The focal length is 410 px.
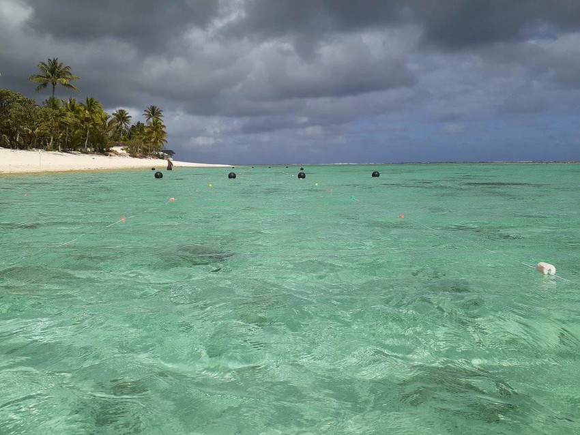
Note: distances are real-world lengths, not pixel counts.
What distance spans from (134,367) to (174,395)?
654 mm

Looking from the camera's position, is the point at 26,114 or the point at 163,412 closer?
the point at 163,412

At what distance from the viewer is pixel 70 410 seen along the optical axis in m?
3.07

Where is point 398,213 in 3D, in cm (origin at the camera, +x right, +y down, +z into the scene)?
(390, -14, 1475)

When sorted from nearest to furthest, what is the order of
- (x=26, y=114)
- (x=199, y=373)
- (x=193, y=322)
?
(x=199, y=373), (x=193, y=322), (x=26, y=114)

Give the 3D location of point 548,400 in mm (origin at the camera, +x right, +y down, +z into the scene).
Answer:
(2020, 1433, 3199)

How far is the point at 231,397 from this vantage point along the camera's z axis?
329 centimetres

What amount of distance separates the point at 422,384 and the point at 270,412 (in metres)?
1.33

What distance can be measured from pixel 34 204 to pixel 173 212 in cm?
607

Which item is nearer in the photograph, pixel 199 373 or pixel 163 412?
pixel 163 412

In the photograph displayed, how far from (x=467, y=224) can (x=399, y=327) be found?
345 inches

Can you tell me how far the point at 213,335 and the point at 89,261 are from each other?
430cm

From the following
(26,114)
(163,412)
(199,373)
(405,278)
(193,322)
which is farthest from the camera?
(26,114)

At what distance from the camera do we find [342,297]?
5.70 meters

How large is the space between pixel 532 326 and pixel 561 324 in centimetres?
38

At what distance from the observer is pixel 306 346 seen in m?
4.23

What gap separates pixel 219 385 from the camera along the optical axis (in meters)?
3.50

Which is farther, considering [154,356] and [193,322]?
[193,322]

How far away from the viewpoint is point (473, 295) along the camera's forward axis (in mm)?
5695

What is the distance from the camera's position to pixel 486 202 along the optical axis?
61.3 feet

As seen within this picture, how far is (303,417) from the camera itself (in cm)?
304

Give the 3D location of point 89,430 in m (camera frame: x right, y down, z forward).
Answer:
(-1.41, 1.49, 2.87)

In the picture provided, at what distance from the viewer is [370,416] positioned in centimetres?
303
